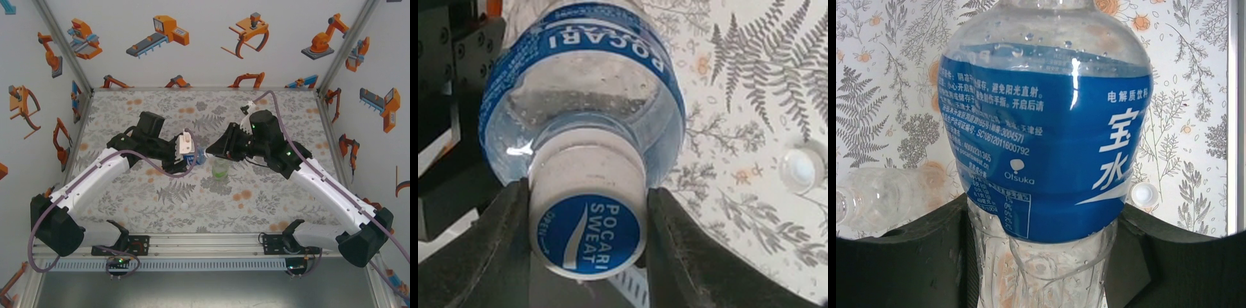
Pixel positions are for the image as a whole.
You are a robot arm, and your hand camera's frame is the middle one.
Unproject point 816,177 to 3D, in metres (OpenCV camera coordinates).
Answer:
(0.134, 0.016, 0.405)

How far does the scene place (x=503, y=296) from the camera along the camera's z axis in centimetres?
8.0

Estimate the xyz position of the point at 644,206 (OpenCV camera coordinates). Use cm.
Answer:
(0.5, 1.2, 13.4)

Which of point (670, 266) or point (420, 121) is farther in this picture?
point (420, 121)

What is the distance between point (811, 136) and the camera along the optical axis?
40.7 cm

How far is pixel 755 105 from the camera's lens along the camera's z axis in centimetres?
44.0

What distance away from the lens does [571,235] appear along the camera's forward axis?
5.30 inches

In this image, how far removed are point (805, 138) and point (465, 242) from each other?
0.35 meters

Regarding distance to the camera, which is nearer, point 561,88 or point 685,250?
point 685,250

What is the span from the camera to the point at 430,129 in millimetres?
230

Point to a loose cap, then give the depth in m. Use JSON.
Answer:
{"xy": [802, 168], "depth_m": 0.413}

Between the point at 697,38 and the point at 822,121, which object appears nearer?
the point at 822,121

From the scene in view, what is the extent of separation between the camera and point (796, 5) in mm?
398

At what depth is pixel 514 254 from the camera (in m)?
0.10

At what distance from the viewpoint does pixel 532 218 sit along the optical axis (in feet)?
0.38

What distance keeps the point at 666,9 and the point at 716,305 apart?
1.474 ft

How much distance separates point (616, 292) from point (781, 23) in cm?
33.6

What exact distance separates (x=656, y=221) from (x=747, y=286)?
0.04 metres
